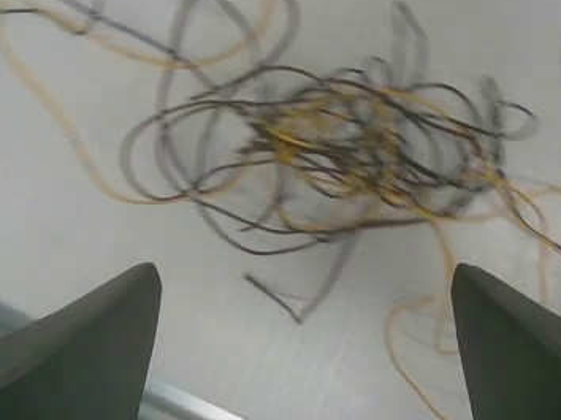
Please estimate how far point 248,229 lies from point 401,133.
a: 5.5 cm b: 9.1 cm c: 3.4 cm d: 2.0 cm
b
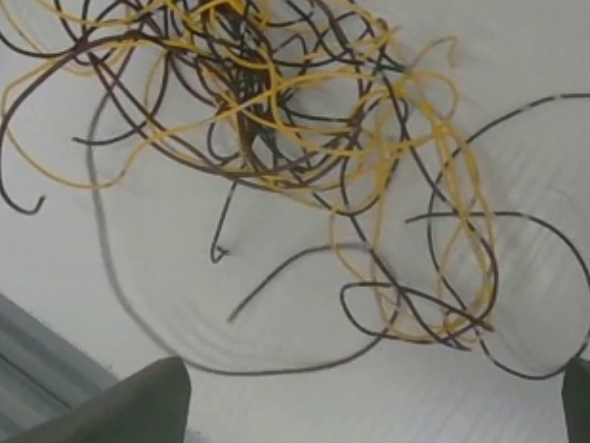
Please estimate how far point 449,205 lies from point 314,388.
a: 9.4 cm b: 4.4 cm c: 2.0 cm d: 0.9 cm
a
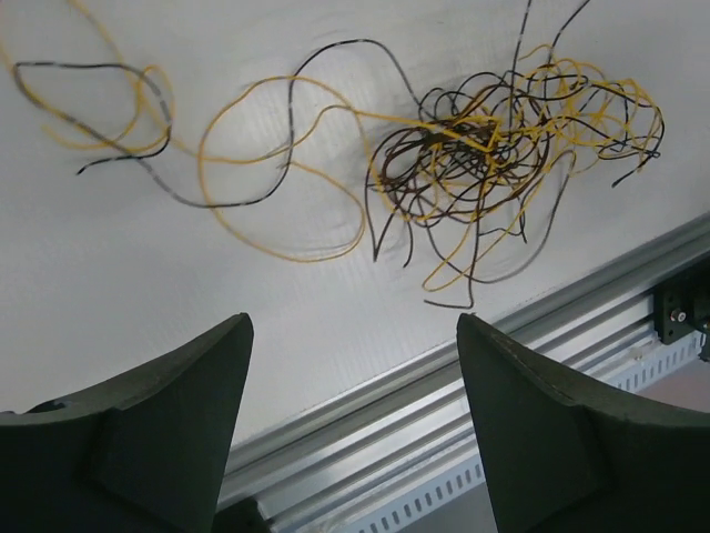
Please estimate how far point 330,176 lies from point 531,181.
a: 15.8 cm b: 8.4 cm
a
